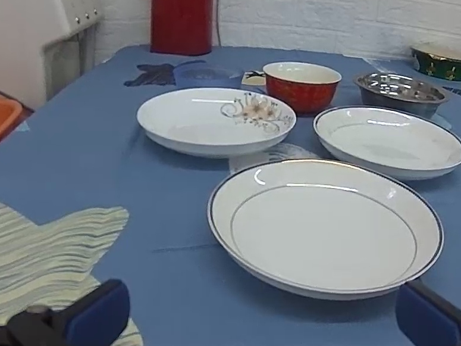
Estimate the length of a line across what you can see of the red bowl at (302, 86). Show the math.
Real size ≈ 9.4 cm
Edge pixels: (265, 80), (334, 95)
Size in the image = √((334 - 265)² + (95 - 80)²) = 71 px
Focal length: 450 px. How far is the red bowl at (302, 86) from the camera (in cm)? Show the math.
Depth = focal length × real size / size in the image = 450 × 9.4 / 71 = 59.6 cm
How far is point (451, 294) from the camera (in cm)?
29.6
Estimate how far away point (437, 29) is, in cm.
101.4
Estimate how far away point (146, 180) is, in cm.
41.2
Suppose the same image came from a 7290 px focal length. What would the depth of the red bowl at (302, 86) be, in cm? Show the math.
Depth = focal length × real size / size in the image = 7290 × 9.4 / 71 = 965.2 cm
